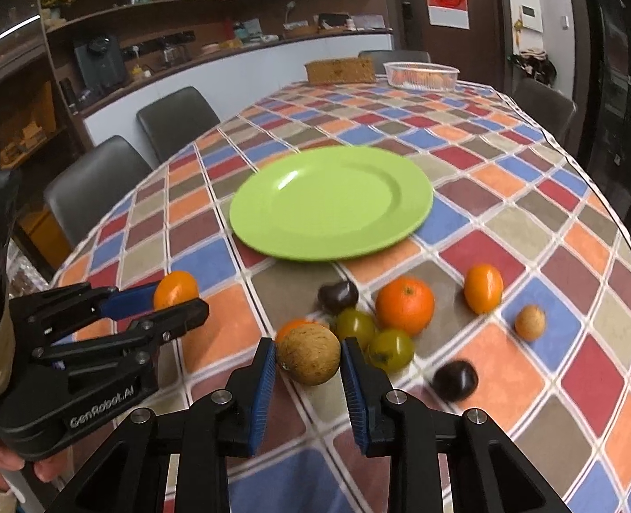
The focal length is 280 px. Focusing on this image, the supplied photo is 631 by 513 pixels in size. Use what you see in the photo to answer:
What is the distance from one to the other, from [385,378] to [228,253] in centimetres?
21.9

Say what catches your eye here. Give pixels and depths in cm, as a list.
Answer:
- brown kiwi (309,354): 10.8 cm
- small mandarin (484,287): 16.8 cm
- small tan fruit (531,322): 14.4 cm

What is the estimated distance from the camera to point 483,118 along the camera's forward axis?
490mm

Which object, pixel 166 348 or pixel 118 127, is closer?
pixel 166 348

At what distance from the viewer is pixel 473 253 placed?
0.222 meters

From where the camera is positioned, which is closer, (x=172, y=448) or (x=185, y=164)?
(x=172, y=448)

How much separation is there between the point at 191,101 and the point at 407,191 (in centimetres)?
119.8

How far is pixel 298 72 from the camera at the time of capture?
1.769 m

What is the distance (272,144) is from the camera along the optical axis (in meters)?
0.478

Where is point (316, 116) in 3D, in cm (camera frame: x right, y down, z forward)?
(0.3, -32.0, 57.4)

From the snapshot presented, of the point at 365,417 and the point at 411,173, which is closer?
the point at 365,417

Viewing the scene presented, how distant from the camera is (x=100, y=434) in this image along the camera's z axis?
0.451 feet

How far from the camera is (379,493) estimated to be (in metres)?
0.108

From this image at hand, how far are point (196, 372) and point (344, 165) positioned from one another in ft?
0.969

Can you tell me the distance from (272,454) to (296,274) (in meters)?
0.146

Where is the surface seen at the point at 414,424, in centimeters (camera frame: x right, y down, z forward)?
(2.8, 4.6, 6.3)

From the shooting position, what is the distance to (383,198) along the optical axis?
0.288 m

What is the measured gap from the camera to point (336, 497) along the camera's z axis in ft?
0.359
